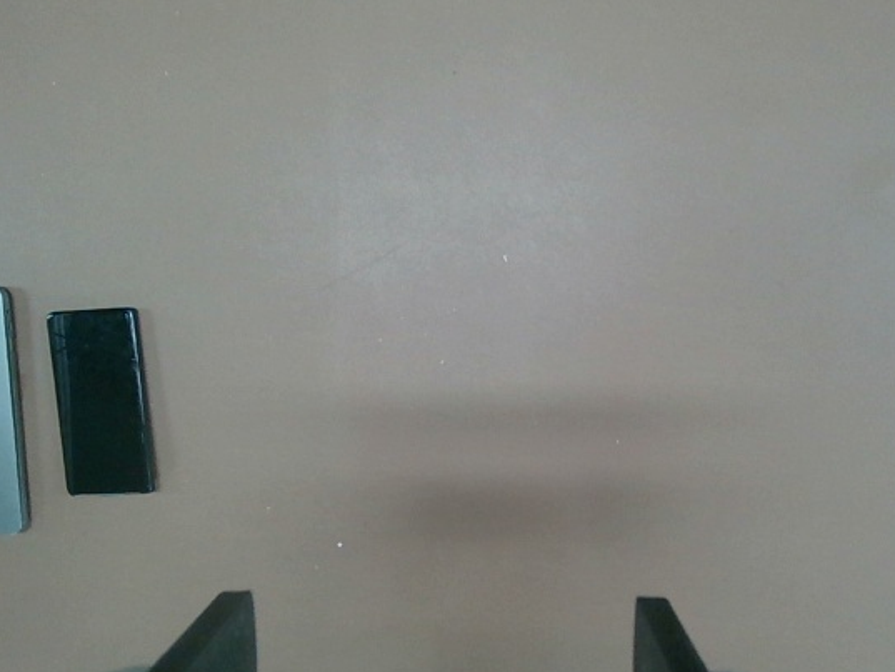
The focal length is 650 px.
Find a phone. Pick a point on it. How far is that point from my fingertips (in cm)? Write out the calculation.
Where the fingertips would meet: at (451, 611), depth ≈ 16.4 cm
Phone: at (95, 344), depth ≈ 53.0 cm
Forward = object depth − fingertip depth = 53.0 − 16.4 = 36.6 cm
Right of the fingertips ≈ -31.9 cm
Down from the fingertips ≈ -8.6 cm
Total distance = √(forward² + right² + down²) = √(36.6² + (-31.9)² + (-8.6)²) = 49.3 cm
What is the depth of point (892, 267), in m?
0.536
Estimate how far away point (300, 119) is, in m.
0.515
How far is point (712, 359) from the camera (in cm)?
54.5
